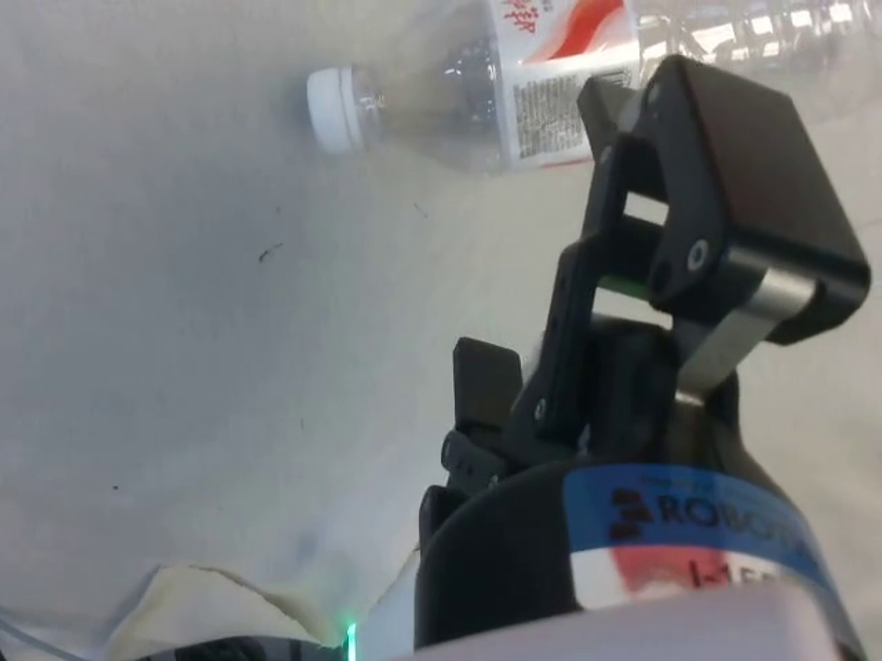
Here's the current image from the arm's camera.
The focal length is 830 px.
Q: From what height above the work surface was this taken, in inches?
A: 13.6 in
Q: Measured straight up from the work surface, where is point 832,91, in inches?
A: 2.4 in
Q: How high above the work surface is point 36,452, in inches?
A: 0.0 in
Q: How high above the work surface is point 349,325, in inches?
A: 0.0 in
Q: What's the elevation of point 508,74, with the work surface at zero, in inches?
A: 2.4 in
